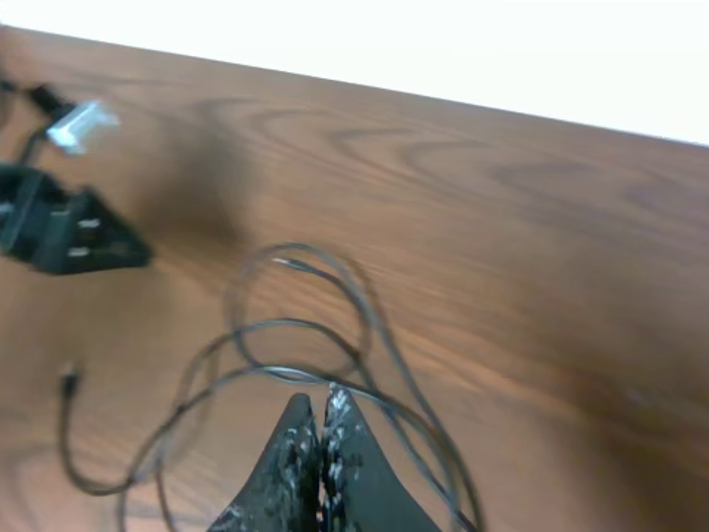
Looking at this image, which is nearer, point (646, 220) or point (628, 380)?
point (628, 380)

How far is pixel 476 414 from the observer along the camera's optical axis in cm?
41.3

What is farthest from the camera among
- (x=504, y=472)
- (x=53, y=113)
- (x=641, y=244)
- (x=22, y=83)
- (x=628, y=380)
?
(x=22, y=83)

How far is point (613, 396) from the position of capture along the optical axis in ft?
1.363

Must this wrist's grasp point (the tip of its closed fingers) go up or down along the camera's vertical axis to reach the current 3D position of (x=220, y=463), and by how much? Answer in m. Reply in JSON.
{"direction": "down", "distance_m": 0.135}

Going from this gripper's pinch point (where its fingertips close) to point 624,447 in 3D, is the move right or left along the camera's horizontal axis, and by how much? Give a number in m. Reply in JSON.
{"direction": "right", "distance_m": 0.219}

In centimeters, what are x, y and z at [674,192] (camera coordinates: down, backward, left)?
(-7.5, -51.9, -32.4)

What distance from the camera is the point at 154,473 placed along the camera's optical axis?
15.69 inches

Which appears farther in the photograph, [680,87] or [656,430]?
[680,87]

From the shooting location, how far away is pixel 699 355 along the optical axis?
431 mm

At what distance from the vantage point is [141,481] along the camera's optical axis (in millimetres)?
395

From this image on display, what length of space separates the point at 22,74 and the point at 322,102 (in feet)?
1.693

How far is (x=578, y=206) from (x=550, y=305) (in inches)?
4.88

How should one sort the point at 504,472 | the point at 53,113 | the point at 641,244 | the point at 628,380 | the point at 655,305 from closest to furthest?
the point at 53,113, the point at 504,472, the point at 628,380, the point at 655,305, the point at 641,244

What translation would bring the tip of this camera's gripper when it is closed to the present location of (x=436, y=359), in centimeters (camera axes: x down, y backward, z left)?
(5.0, -34.6, -8.2)

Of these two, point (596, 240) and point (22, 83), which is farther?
point (22, 83)

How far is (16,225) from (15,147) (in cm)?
44.5

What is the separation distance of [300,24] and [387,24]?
4.60 inches

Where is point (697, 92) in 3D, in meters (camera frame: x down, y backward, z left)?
(-0.171, -0.502, -0.335)

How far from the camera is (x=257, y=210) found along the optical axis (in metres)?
0.544

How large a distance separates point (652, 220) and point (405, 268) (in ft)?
0.816

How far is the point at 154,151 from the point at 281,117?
173 millimetres

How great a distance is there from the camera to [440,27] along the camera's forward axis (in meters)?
0.538

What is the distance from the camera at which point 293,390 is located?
0.432 metres

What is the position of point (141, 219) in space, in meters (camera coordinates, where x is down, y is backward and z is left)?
(-0.055, -0.548, 0.254)

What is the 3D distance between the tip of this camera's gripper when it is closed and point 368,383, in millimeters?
345

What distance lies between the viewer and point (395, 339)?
45.2 centimetres
